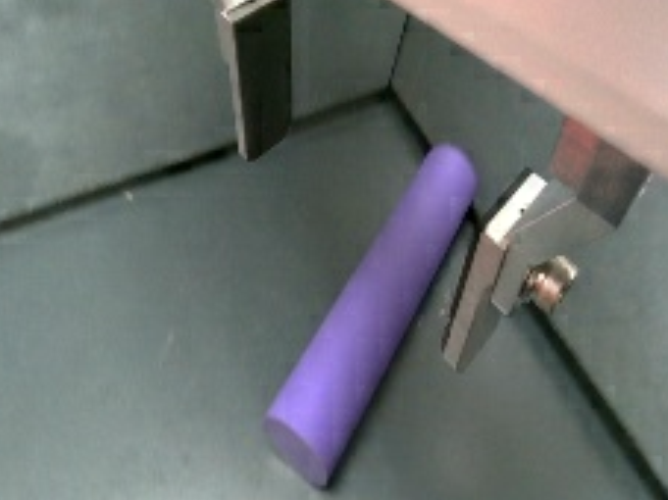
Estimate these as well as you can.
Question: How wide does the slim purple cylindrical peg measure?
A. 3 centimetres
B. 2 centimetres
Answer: A

